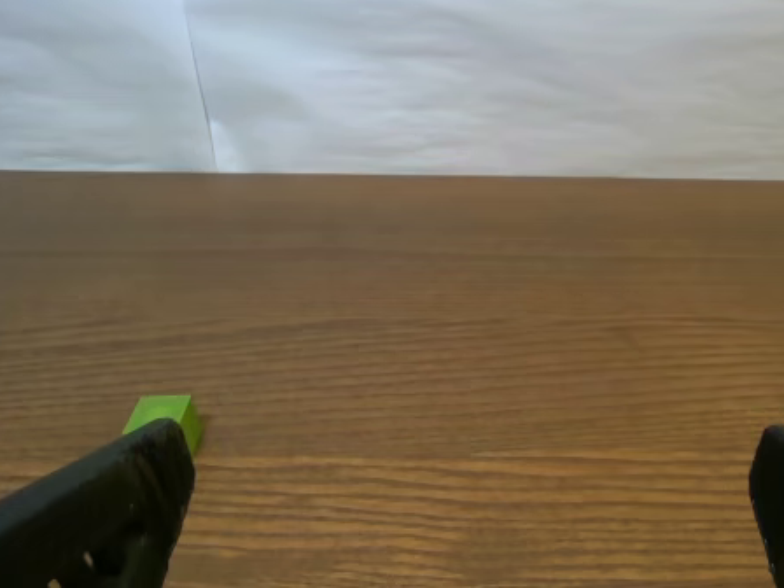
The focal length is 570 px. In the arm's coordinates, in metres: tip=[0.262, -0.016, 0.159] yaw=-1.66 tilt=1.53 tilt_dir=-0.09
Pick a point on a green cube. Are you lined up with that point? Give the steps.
Green cube: pixel (161, 403)
Spot straight below the gripper: below the picture
Gap right in the picture ≈ -0.166 m
Gap up in the picture ≈ 0.157 m
Picture right, in the arm's axes = (cos(yaw), sin(yaw)) = (cos(-1.66), sin(-1.66)) = (-0.089, -0.996)
Picture up, in the arm's axes = (-sin(yaw), cos(yaw)) = (0.996, -0.089)
Move = gap right × picture right + gap up × picture up = -0.166 × (-0.089, -0.996) + 0.157 × (0.996, -0.089) = (0.171, 0.151) m
New position = tip + move = (0.262, -0.016) + (0.171, 0.151) = (0.433, 0.135) m
Distance to move = √(0.171² + 0.151²) = 0.228 m
Lined up (within 0.02 m)? 0.228 ≥ 0.02, so no
